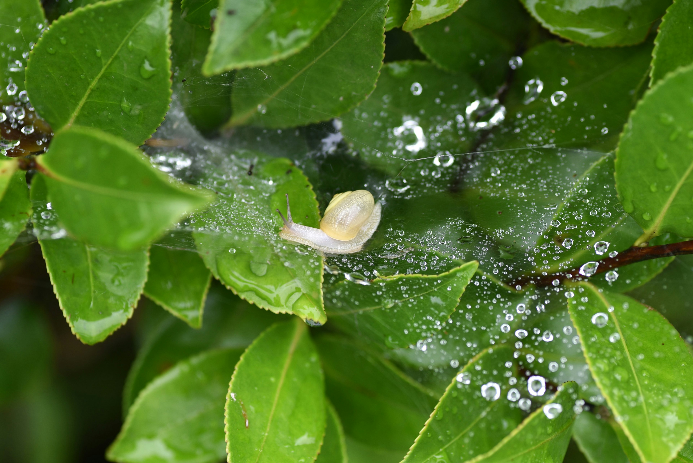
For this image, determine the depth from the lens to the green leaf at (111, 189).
Roughly 12.6 centimeters
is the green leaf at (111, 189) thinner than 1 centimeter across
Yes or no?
No
